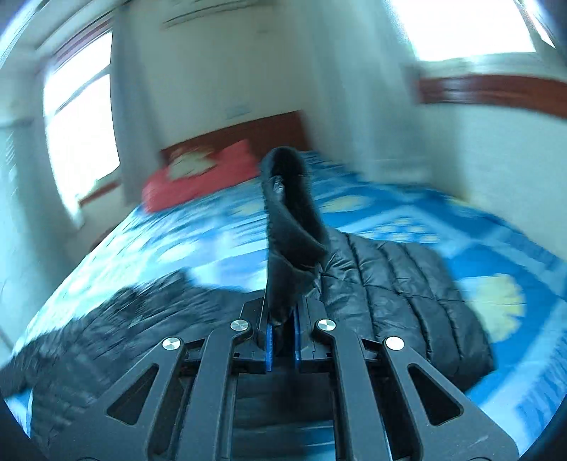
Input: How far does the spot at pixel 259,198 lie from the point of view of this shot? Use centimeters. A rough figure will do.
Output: About 85 centimeters.
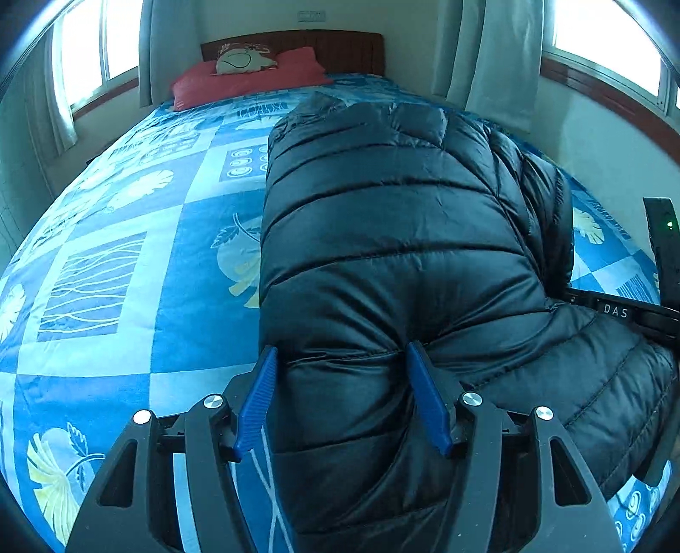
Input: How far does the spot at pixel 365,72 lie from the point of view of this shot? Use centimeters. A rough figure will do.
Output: About 129 centimeters.
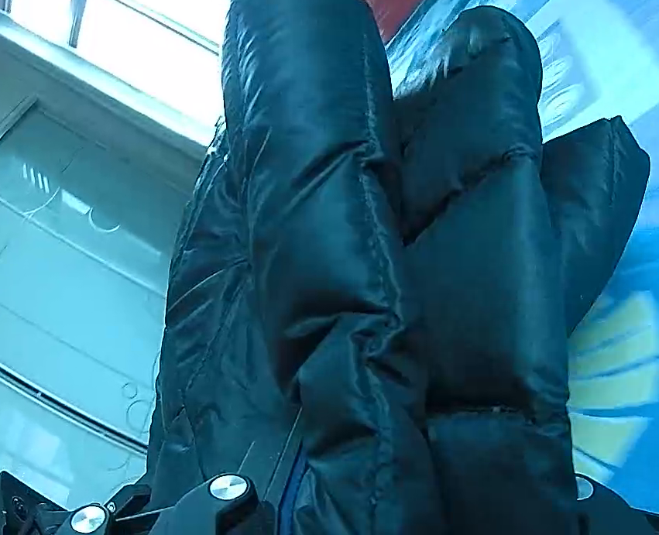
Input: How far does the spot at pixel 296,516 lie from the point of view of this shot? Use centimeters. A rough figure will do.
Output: About 8 centimeters.
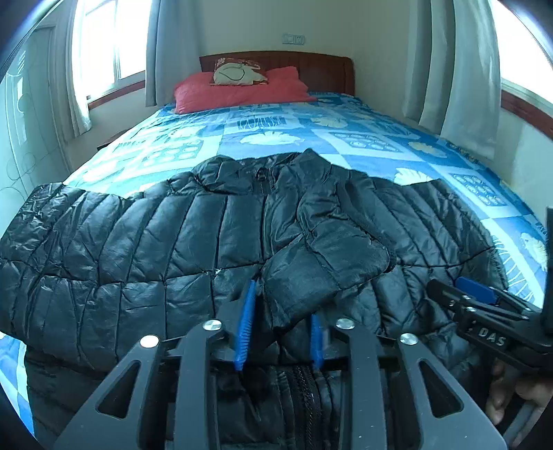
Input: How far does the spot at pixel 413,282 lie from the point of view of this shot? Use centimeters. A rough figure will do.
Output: About 16 centimeters.
